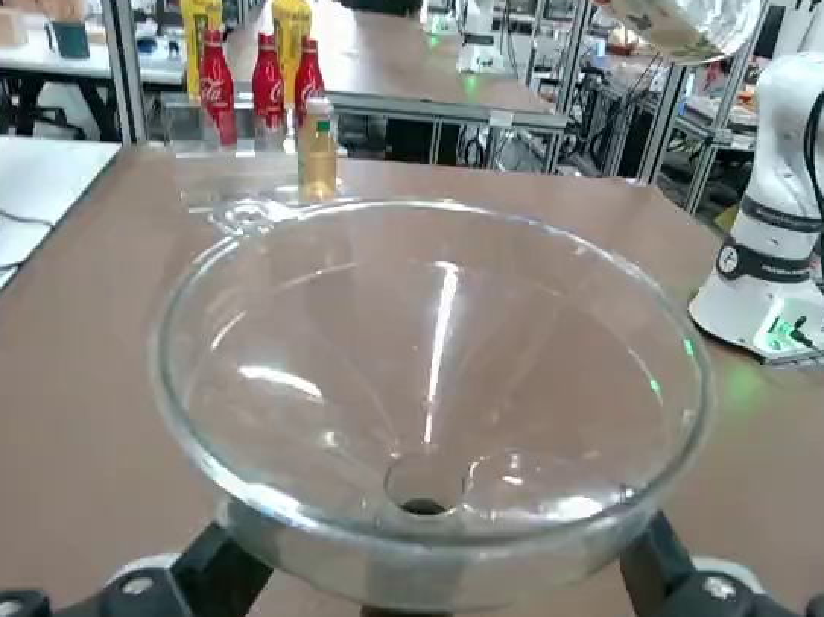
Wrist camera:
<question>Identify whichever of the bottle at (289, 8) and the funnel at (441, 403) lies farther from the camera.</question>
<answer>It would be the bottle.</answer>
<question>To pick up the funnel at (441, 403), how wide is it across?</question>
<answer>I'd put it at 10.9 centimetres.</answer>
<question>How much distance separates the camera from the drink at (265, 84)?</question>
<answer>The depth is 99.0 centimetres.</answer>
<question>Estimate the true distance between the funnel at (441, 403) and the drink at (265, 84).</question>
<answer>Around 97.2 centimetres, point to point.</answer>
